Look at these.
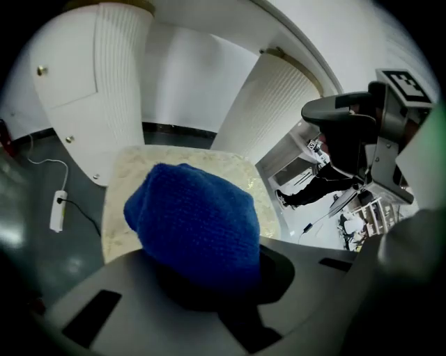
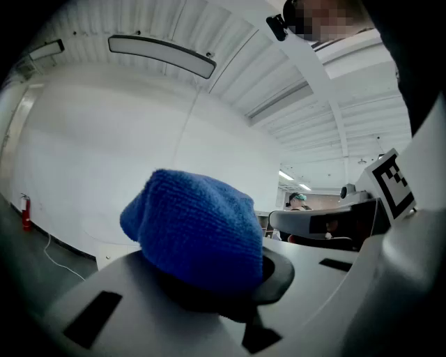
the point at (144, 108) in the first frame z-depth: 53.2cm
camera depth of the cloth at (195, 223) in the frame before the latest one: 5.1cm
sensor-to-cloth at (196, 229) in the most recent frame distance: 5.3cm
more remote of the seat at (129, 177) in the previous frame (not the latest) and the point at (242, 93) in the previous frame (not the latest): The point at (242, 93) in the previous frame (not the latest)
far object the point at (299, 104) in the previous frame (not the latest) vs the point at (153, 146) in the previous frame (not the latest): The point at (299, 104) in the previous frame (not the latest)
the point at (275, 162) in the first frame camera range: 103.1cm
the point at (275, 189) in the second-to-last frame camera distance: 147.3cm
